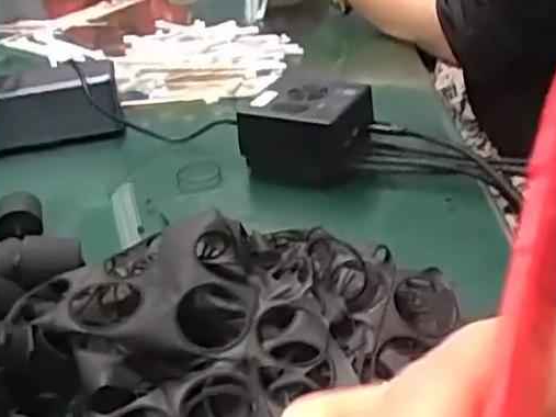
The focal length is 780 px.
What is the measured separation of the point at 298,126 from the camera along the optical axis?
52.8cm

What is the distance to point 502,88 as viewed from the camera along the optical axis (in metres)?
0.746

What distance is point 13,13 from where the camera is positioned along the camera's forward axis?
1.171 meters

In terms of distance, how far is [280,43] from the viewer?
77.7 cm

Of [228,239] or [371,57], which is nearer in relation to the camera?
[228,239]

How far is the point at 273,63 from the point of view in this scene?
0.735 m

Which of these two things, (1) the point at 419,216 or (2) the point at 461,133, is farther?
(2) the point at 461,133

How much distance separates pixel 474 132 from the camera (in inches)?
36.78

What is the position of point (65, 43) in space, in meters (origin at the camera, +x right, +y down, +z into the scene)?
(-0.233, -0.181, 0.862)

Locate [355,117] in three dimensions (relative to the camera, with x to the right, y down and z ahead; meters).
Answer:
(0.054, -0.063, 0.545)

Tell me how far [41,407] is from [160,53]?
1.455 ft

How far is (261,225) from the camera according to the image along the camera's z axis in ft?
1.725

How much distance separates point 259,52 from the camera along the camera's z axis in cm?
74.6

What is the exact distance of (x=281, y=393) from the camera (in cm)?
33.7

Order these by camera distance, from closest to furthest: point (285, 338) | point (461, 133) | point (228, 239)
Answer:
point (285, 338)
point (228, 239)
point (461, 133)

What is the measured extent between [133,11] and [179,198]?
54.8 cm

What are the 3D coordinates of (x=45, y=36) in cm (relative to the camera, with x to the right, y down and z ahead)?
(-26.3, -19.4, 89.0)

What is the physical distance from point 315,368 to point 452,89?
67.9cm

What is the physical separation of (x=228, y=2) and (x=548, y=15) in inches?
19.36

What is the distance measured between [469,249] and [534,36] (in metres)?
0.339

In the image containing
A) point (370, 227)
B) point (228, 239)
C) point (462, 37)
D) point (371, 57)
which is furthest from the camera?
point (371, 57)

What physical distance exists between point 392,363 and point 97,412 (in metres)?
0.130

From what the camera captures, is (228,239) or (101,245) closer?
(228,239)
